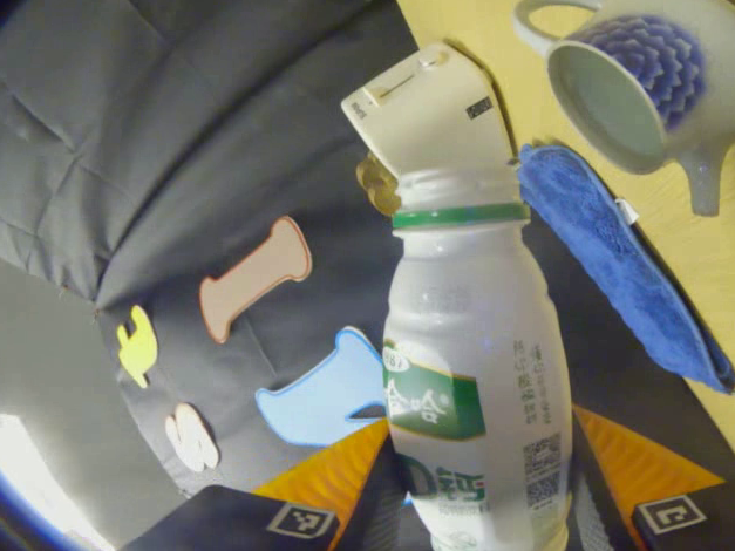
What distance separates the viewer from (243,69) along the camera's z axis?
64.5 cm

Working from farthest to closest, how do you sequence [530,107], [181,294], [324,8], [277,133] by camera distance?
1. [181,294]
2. [277,133]
3. [324,8]
4. [530,107]

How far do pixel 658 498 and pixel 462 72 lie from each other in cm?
45.5

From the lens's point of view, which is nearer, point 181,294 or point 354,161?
point 354,161

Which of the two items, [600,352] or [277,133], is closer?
[600,352]

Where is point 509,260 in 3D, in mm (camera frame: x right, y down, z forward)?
(37, -4, 93)

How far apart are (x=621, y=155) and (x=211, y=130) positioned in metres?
0.851

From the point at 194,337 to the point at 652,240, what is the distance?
0.915m

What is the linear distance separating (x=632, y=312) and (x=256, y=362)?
672 millimetres

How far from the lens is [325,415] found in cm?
64.4

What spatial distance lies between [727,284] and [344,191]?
0.615 m

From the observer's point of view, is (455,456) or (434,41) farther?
(434,41)

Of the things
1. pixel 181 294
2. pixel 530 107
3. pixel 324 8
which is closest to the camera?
pixel 530 107

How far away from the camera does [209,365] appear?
0.804m

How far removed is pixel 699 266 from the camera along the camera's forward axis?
0.216 meters

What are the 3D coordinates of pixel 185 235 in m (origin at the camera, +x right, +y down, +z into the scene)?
(-0.478, -0.105, 0.887)

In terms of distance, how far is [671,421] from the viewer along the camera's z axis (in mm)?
401

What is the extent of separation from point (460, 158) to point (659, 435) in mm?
573

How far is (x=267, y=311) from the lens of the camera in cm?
72.7

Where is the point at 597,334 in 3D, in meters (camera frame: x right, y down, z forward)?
(0.330, 0.106, 0.470)

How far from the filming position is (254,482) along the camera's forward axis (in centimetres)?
73.3

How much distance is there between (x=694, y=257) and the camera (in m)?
0.216

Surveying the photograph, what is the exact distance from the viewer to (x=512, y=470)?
8.7cm
